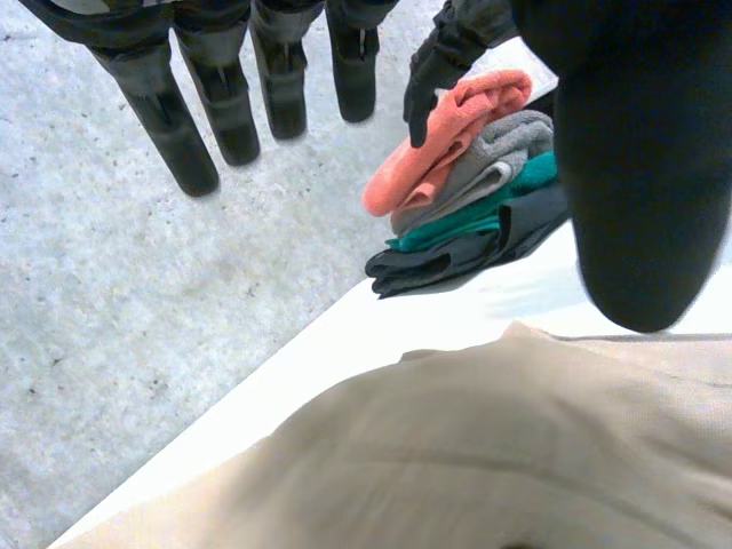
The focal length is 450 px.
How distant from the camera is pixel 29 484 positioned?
489mm

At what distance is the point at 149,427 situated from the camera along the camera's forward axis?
0.582 m

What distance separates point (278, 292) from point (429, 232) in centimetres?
32.0

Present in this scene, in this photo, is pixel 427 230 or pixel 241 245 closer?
pixel 427 230

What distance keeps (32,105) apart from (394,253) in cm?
51.6

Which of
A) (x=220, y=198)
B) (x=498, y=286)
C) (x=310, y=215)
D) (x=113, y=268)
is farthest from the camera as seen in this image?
(x=310, y=215)

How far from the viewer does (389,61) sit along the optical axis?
3.895 ft

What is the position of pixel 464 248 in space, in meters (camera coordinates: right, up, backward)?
(0.106, 0.032, -0.490)

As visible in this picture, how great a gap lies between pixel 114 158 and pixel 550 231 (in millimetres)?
597

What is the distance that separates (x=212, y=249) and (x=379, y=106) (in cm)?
61.5

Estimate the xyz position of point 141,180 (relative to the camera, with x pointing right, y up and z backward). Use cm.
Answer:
(-33.4, 14.5, -66.0)

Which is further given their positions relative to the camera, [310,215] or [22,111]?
[310,215]

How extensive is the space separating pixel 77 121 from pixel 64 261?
8.06 inches

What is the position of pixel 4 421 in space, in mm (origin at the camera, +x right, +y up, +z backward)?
(-398, -157, -488)

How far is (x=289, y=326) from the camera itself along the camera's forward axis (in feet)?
2.522

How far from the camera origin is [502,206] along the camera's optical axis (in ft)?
1.507

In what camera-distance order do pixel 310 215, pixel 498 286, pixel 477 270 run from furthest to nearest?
pixel 310 215
pixel 477 270
pixel 498 286

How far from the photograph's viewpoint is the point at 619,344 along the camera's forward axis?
0.813 feet

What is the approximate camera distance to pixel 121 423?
562mm

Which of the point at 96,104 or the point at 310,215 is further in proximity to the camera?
the point at 310,215

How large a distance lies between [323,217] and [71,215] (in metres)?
0.427

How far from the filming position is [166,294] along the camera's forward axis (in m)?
0.642

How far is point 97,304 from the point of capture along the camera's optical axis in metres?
0.578
